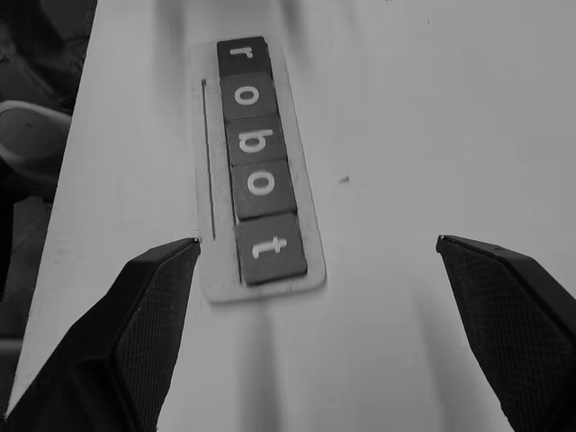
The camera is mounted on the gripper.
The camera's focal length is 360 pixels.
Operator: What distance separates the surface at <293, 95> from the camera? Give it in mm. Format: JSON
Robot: {"result_mm": 225}
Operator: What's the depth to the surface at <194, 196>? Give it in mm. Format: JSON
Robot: {"result_mm": 201}
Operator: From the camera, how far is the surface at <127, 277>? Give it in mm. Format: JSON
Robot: {"result_mm": 72}
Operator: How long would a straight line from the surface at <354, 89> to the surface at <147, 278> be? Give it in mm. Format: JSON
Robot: {"result_mm": 196}
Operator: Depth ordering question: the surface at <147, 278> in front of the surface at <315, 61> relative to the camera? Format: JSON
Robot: {"result": true}
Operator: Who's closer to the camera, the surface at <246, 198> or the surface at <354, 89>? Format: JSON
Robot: {"result": "surface at <246, 198>"}
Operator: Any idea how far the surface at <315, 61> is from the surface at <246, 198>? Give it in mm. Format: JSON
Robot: {"result_mm": 117}
